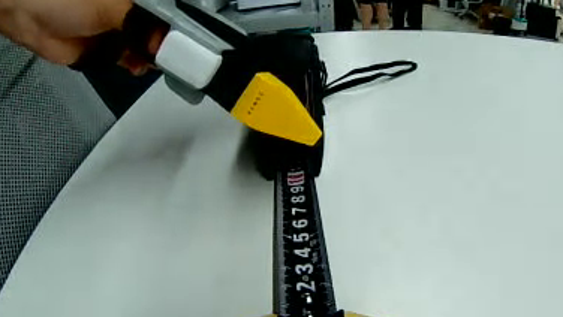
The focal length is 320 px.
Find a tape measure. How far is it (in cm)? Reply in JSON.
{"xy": [303, 275], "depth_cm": 13.3}
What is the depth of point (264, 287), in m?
0.143
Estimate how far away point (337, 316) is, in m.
0.110
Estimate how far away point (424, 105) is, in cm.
28.5
